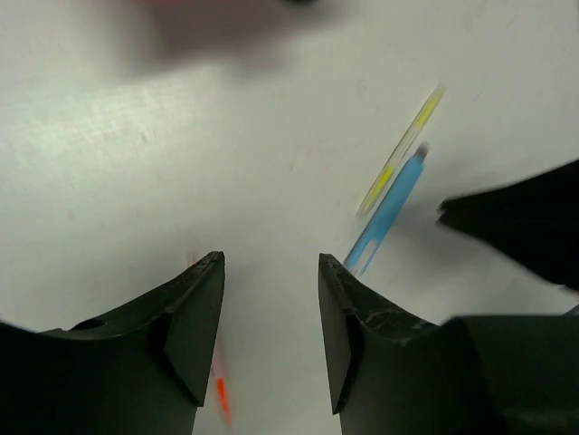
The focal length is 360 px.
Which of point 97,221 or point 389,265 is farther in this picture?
point 389,265

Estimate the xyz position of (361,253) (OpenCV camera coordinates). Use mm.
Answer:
(72, 29, 324)

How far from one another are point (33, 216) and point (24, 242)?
0.018 metres

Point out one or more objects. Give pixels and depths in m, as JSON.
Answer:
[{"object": "yellow pen", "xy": [404, 149], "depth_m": 0.348}, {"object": "red pen", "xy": [223, 398], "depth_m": 0.291}, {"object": "light-blue marker", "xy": [385, 216], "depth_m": 0.335}]

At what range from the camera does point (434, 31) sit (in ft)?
1.167

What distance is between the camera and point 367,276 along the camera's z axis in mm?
340

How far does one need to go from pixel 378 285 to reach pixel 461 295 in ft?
0.382

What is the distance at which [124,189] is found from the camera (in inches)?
10.00

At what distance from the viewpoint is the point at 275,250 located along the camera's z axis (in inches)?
11.88

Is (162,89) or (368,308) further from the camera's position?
(162,89)

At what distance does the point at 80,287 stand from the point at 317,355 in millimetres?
205

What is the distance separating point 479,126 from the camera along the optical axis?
0.387m

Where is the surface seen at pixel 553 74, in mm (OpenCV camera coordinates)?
(332, -179, 431)

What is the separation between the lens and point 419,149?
1.168 feet

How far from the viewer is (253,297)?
29.6cm

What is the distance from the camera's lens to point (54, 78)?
233 millimetres

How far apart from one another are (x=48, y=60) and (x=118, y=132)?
61 mm

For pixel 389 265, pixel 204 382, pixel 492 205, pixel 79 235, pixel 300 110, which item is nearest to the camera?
pixel 204 382
